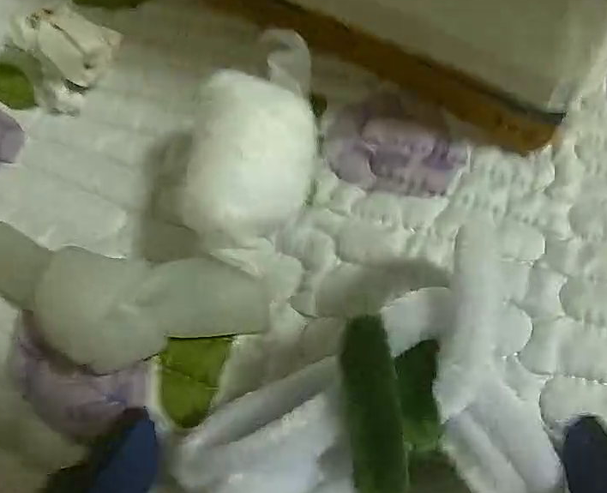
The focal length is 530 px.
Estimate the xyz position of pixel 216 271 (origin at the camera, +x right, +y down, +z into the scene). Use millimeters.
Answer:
(-23, 6, 136)

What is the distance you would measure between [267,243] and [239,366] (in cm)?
3.3

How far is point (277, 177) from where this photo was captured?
0.13 m

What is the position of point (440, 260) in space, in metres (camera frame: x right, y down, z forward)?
(0.037, 0.004, 0.139)

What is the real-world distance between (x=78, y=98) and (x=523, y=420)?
0.19 m

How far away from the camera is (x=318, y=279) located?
0.466ft

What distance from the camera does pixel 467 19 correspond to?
0.421ft

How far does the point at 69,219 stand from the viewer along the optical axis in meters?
0.16

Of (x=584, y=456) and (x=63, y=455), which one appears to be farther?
(x=63, y=455)

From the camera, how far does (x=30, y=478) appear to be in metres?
0.12

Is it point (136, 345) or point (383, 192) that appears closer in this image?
point (136, 345)

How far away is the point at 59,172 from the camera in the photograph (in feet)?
0.57

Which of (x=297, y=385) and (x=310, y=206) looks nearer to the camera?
(x=297, y=385)

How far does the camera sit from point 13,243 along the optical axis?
0.14 metres

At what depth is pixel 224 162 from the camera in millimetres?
131

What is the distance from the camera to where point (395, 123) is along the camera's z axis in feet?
0.54

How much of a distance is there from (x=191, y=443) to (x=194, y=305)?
0.04m

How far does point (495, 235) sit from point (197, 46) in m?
0.14

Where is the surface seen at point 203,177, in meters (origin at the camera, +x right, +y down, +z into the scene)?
(-0.026, -0.018, 0.133)

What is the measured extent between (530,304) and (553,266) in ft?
0.05

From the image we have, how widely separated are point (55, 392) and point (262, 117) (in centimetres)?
9.2

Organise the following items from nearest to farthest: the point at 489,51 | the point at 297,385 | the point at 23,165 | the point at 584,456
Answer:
the point at 584,456 < the point at 297,385 < the point at 489,51 < the point at 23,165

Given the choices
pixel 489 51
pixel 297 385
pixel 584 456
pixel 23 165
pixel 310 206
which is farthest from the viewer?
pixel 23 165
